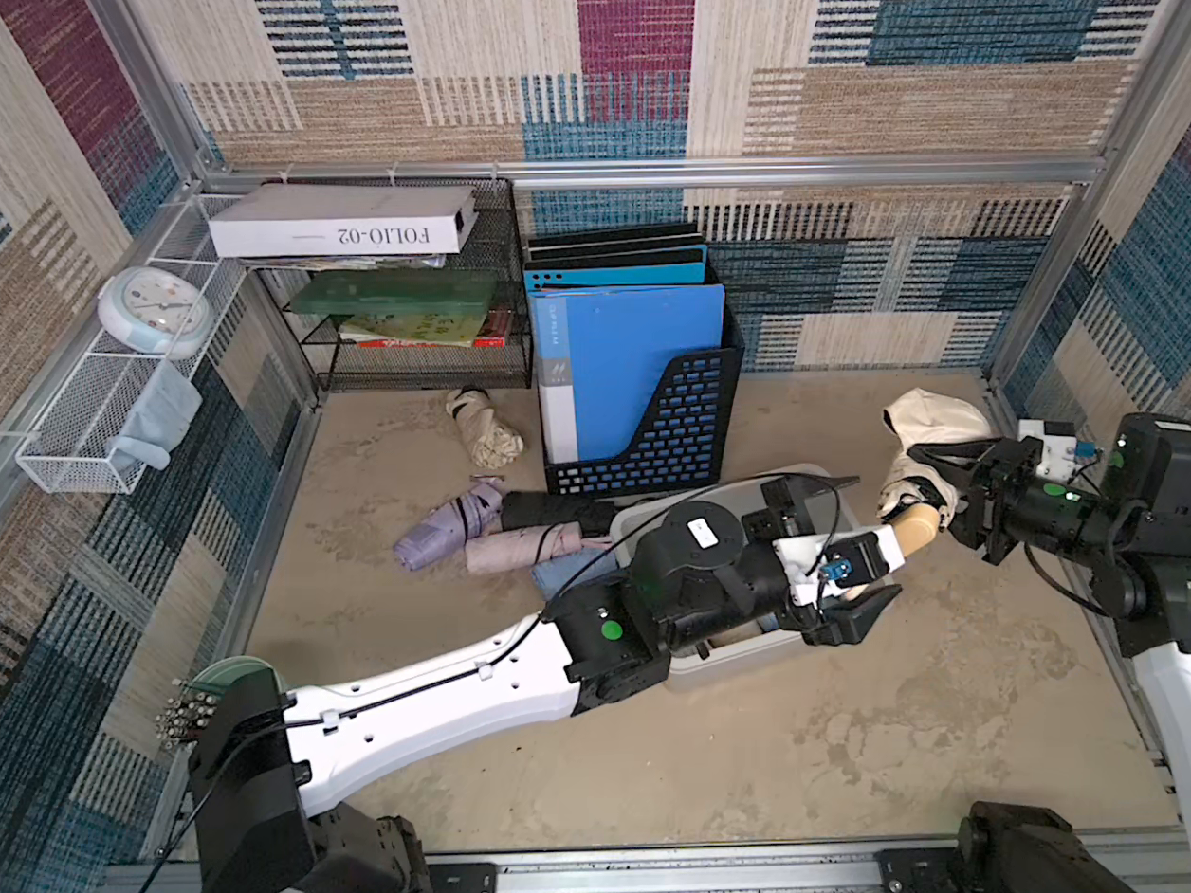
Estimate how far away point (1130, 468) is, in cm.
51.8
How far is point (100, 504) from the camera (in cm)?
77.7
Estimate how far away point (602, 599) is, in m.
0.533
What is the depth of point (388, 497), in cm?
109.1
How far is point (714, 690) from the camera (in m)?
0.893
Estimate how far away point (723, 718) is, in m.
0.878
